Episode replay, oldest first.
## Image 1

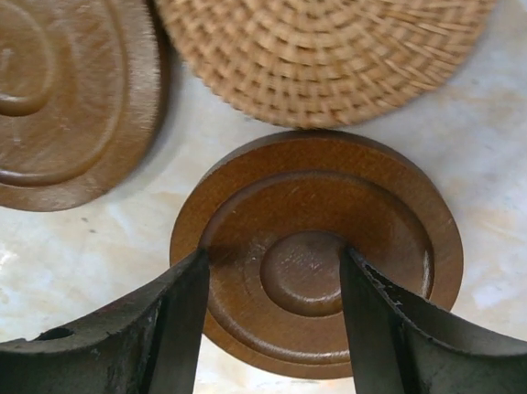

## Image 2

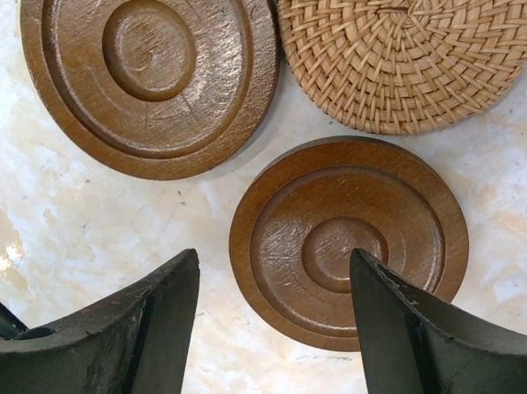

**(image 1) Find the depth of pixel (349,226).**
approximately 14.0 cm

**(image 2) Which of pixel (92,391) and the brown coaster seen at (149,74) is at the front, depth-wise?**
pixel (92,391)

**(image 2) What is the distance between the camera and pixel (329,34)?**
approximately 15.6 cm

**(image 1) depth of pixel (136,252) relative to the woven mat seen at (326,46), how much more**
approximately 5.0 cm

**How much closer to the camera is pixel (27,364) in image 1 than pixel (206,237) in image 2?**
16.0 cm

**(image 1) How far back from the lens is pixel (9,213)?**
approximately 16.8 cm

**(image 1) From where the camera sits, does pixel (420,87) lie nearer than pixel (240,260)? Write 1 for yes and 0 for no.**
1

